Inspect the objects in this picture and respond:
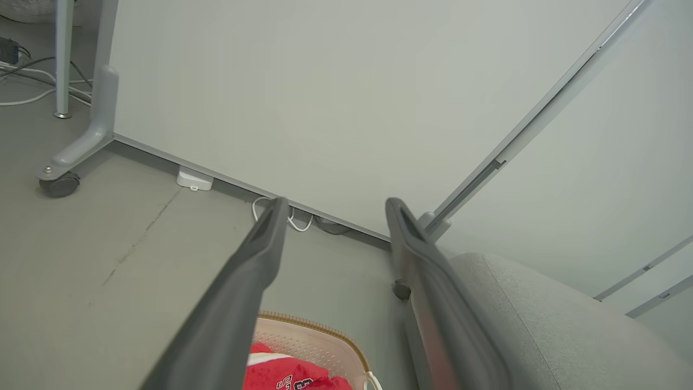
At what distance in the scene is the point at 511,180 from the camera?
2.734 feet

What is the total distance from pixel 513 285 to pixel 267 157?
662 mm

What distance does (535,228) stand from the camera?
96.8 cm

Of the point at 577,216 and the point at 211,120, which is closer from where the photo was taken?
the point at 211,120

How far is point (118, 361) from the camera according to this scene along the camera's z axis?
0.405 metres

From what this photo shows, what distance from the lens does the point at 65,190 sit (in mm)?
539

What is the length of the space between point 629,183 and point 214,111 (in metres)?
1.321

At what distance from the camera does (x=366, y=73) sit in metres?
0.621

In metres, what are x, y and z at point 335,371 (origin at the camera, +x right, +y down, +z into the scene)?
(-0.019, 0.336, 0.475)

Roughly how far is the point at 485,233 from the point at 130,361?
1040 mm

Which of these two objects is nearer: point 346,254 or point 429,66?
point 429,66

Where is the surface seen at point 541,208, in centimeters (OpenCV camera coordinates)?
(68.4, 7.1, 91.0)

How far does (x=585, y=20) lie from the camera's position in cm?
58.0

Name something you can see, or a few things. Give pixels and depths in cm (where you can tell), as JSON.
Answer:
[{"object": "seat", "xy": [541, 325], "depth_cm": 46.9}, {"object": "basket", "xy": [319, 338], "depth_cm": 46.4}, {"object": "clothing", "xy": [287, 377]}]

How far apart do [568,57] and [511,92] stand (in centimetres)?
15.2

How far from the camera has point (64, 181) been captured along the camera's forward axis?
1.731 ft

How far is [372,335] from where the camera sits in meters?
0.696

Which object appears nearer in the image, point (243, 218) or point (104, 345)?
point (104, 345)
